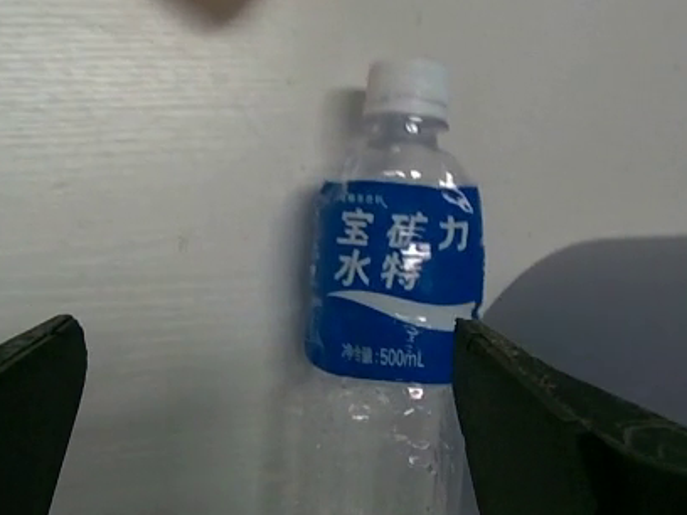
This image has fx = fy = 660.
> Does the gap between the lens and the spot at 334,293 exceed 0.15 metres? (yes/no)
Yes.
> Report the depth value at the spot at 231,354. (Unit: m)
0.261 metres.
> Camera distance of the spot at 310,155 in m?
0.269 metres.
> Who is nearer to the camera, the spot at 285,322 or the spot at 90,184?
The spot at 90,184.
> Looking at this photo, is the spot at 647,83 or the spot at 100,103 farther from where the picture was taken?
The spot at 647,83.
